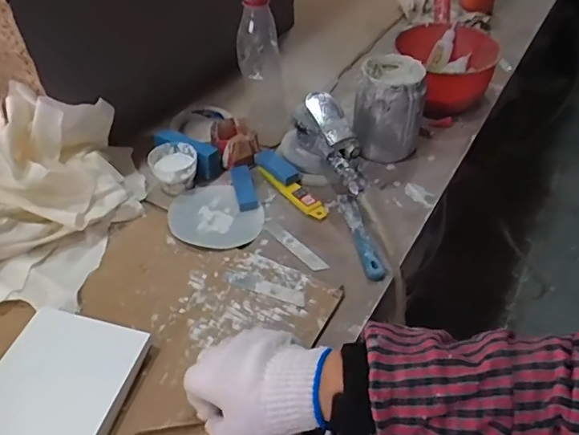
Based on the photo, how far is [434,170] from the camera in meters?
0.698

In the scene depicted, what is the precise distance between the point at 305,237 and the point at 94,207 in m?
0.254

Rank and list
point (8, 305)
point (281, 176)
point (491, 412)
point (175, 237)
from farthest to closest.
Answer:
point (281, 176) > point (175, 237) > point (8, 305) > point (491, 412)

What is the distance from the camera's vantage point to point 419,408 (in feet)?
1.110

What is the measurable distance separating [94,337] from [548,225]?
1773mm

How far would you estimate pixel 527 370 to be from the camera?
351 millimetres

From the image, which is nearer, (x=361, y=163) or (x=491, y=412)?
(x=491, y=412)

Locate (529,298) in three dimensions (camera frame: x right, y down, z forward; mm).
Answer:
(736, 250, 1507)

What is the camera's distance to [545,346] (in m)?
0.362

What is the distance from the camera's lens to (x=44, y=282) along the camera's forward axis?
0.537m

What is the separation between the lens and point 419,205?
25.41 inches

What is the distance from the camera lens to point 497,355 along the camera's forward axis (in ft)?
1.172

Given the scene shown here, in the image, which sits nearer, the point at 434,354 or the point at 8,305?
the point at 434,354

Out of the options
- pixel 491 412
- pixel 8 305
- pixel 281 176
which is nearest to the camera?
pixel 491 412

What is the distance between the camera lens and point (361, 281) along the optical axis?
55.0 centimetres

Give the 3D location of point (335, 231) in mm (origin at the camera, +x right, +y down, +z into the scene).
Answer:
(57, 17, 611)

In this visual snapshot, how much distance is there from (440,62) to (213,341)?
62.7 cm

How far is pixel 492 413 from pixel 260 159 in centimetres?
44.1

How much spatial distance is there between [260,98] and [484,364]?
48.7 cm

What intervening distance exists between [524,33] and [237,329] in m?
0.908

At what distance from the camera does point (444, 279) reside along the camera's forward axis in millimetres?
2394

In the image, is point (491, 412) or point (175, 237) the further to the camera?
point (175, 237)

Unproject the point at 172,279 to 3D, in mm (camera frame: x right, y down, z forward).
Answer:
(-131, 69, 548)
